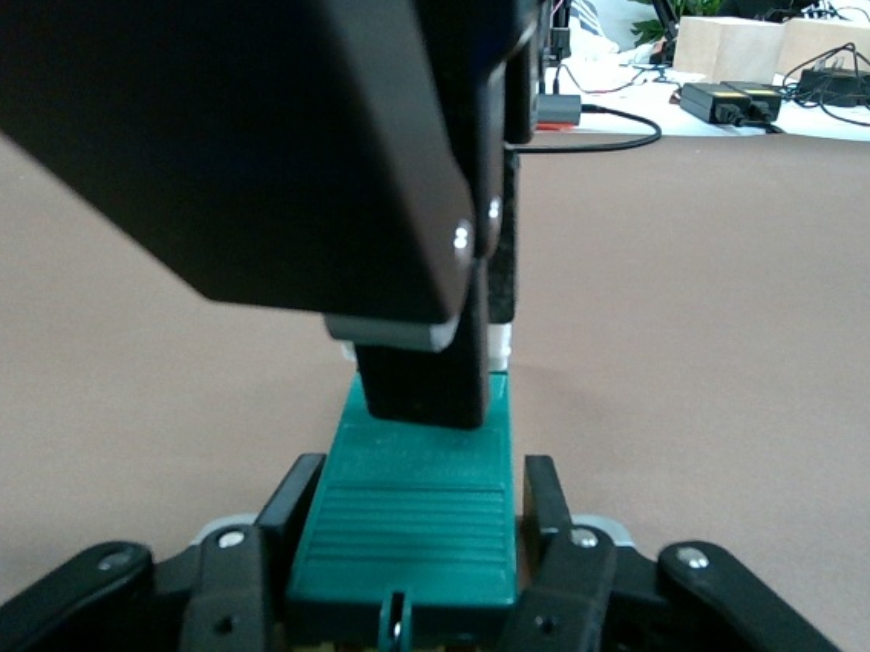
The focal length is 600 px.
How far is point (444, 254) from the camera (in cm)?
8.2
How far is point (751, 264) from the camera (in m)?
0.312
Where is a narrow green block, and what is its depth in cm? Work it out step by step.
Location: (411, 521)
Opposite edges: (309, 513), (513, 507)
Size in pixels = √((513 - 309)² + (513 - 507)²) = 204 px
Real size ≈ 4.3 cm
Distance from the camera = focal length × real size / size in pixels = 600 × 4.3 / 204 = 12.6 cm
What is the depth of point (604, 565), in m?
0.107
